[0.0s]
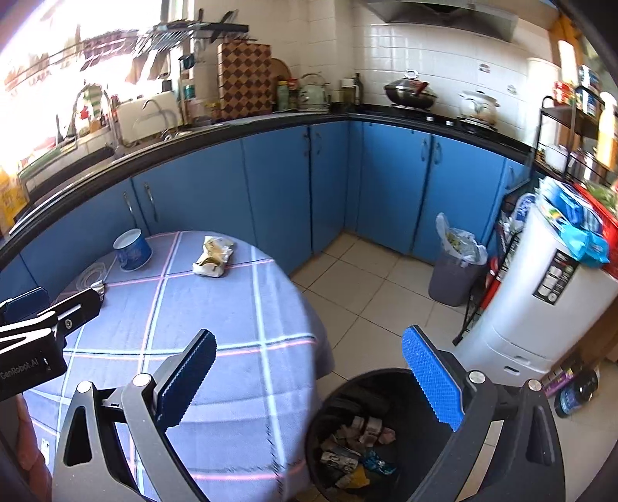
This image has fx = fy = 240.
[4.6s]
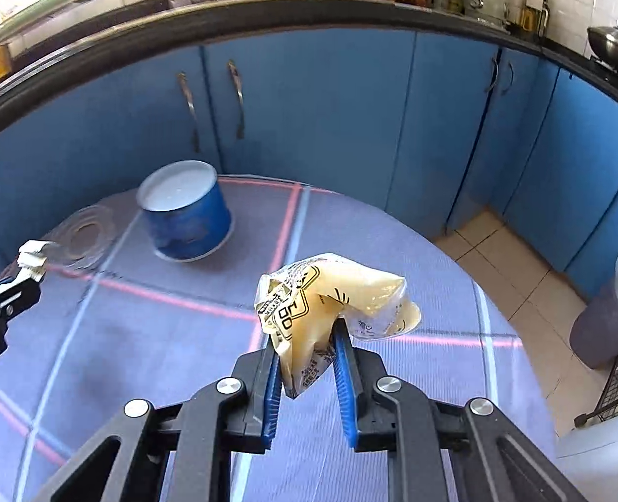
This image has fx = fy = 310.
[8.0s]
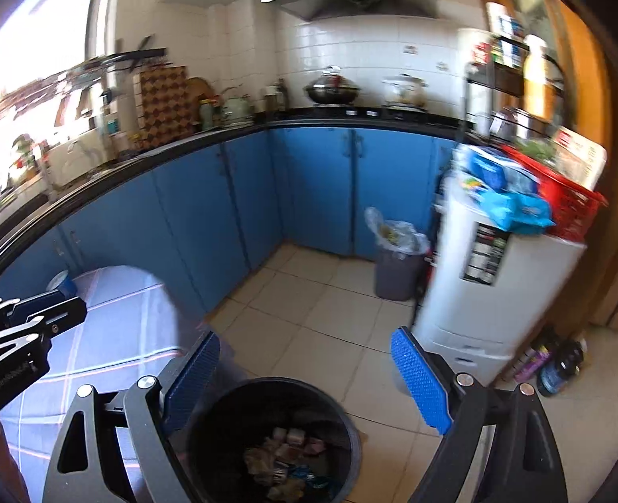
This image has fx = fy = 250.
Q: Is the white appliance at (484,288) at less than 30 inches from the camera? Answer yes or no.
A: Yes.
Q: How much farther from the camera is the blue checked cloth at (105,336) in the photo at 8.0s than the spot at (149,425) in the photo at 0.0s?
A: 9.4 inches.
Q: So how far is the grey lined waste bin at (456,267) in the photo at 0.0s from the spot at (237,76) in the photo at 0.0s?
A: 53.6 inches.
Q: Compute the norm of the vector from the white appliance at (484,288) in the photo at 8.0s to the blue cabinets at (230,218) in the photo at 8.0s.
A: 40.4 inches.
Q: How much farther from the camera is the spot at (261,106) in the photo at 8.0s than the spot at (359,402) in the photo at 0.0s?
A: 40.7 inches.
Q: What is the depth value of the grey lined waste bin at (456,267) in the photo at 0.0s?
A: 35.8 inches.
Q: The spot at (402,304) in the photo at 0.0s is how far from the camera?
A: 42.6 inches.
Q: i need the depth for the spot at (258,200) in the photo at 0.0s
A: 33.6 inches.
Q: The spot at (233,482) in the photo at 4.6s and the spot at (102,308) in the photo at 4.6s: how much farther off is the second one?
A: 3.0 inches.
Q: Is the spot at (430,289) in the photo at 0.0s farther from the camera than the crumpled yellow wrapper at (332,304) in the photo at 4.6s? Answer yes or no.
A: Yes.
